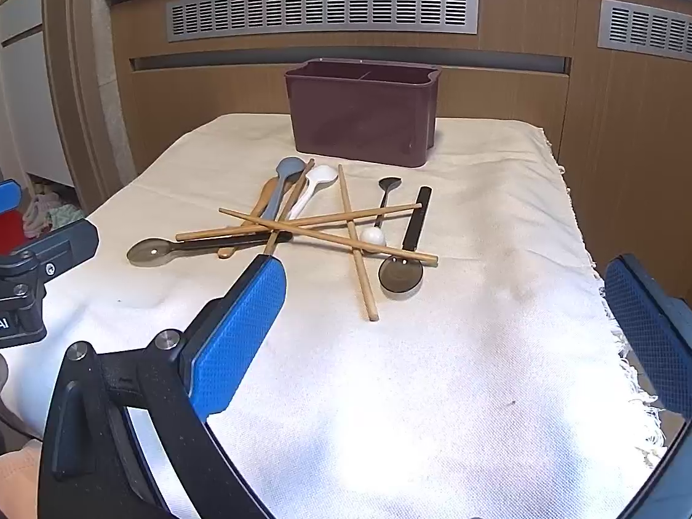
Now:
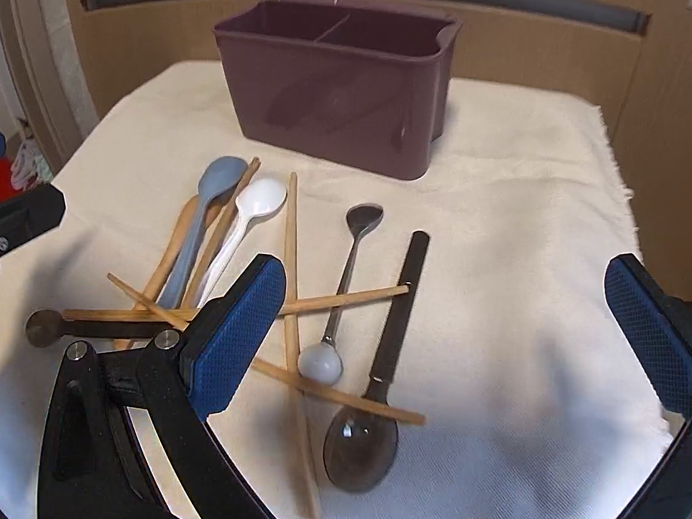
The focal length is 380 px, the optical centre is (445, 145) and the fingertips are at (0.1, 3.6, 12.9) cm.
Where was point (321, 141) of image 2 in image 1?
[354, 151]
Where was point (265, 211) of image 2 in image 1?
[327, 180]
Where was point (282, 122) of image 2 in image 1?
[325, 142]
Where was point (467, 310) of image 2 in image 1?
[457, 218]
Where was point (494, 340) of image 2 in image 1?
[475, 228]
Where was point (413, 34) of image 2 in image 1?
[412, 79]
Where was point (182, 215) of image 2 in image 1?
[265, 187]
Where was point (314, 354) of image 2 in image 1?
[369, 231]
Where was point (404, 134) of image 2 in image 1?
[410, 146]
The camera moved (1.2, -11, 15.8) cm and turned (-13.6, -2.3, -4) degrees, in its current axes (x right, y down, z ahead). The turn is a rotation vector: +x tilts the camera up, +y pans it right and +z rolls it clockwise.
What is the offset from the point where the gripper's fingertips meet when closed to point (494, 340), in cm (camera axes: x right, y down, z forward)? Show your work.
Same point in image 1: (475, 228)
Lens distortion: too large to triangulate
Estimated depth ≈ 18.3 cm
Right of the camera ≈ 2.7 cm
Down from the camera ≈ 10.4 cm
From the fingertips = (right, down, depth) − fingertips = (2.7, 10.4, 18.3) − (0.1, 3.6, 12.9) = (2.6, 6.8, 5.4) cm
Between the fingers? no
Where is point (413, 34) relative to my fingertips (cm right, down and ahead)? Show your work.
Same point in image 1: (412, 79)
Lens distortion: small
Without the rotation = (412, 79) rotated by (13.6, 2.3, 4) degrees = (434, -21)
Shift in y = -21 − 34 = -55 px
Pixels from centre = -21 − 145 = -166 px
Depth = (focal length × move down − pixels from centre × move ahead) ÷ shift = (380 × (-11) − (-166) × 15.8) ÷ (-55) = (-4180 − (-2622.8)) ÷ (-55) = -1557.2 ÷ (-55) = 28.3 cm
Right of the camera ≈ -2.4 cm
Down from the camera ≈ -8.6 cm
From the fingertips = (right, down, depth) − fingertips = (-2.4, -8.6, 28.3) − (0.1, 3.6, 12.9) = (-2.5, -12.2, 15.4) cm
Between the fingers? no
